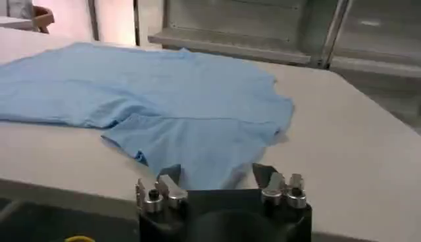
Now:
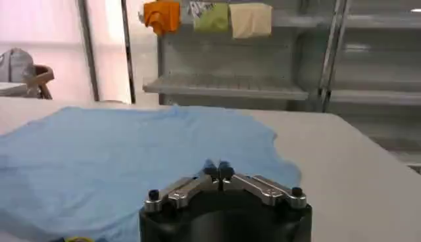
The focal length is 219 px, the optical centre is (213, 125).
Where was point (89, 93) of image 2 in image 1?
[89, 38]
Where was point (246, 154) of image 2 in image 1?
[248, 90]
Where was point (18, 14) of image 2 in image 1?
out of view
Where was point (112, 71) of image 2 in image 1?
[114, 20]
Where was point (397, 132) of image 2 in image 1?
[389, 105]
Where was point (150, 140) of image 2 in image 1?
[162, 73]
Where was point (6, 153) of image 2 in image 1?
[33, 71]
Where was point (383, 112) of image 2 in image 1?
[380, 85]
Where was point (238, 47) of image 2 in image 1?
[246, 4]
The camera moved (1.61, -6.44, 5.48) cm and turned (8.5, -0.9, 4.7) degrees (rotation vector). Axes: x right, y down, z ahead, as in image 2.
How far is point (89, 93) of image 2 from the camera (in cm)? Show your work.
Match in image 1: (89, 38)
Lens distortion: small
Without the rotation = (89, 38) rotated by (-8.5, 0.9, -4.7) degrees = (94, 84)
Parallax in y = 84 - 93 = -9 px, too small to triangulate
Depth by eye ≈ 194.1 cm
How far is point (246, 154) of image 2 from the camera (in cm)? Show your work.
Match in image 1: (248, 90)
Lens distortion: small
Without the rotation = (248, 90) rotated by (-8.5, 0.9, -4.7) degrees = (249, 120)
Parallax in y = 120 - 154 = -34 px
Pixels from centre = 120 - 125 = -5 px
Depth = (focal length · move down - pixels from centre · move ahead) / parallax = (219 · (-6.44) - (-5) · 5.48) / (-34) = (-1410.36 - (-27.4)) / (-34) = -1382.96 / (-34) = 40.7 cm
